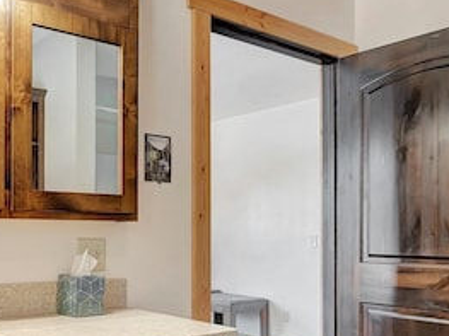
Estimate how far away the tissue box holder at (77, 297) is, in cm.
170.0
